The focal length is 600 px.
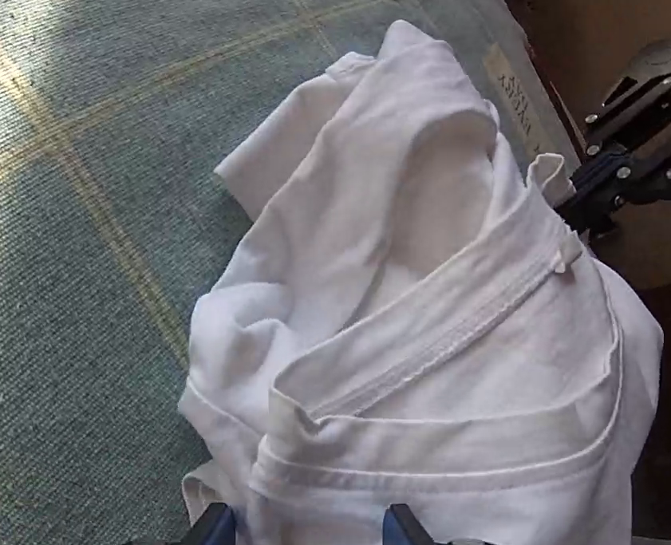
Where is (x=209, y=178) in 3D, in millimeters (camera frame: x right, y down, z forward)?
(-43, -33, 201)

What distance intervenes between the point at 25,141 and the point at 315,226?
9.0 centimetres

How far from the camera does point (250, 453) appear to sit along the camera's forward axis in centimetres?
14.1

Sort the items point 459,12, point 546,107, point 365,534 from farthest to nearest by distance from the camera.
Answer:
point 546,107
point 459,12
point 365,534

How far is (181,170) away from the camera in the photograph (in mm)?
193

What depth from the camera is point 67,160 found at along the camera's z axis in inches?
6.39

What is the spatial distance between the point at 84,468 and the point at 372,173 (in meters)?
0.115

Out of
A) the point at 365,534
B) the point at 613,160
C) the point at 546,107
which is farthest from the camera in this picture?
the point at 546,107

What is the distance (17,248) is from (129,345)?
4.2 cm

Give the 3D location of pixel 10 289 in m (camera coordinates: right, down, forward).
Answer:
(-0.084, 0.002, 0.139)

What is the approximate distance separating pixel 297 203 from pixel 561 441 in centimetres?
10.1

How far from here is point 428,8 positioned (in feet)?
1.344

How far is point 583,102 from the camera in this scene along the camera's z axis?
1525 mm

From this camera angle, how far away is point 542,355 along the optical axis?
152 millimetres

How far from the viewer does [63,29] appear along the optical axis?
0.174 meters

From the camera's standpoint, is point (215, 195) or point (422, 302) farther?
point (215, 195)

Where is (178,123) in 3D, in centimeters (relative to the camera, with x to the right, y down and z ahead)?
(-5.3, -5.3, 19.8)

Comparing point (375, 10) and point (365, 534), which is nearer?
point (365, 534)

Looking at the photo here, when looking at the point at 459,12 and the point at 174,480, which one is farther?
the point at 459,12

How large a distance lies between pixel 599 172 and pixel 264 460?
0.240 m

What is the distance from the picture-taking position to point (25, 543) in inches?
4.72

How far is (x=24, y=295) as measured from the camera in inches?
5.55
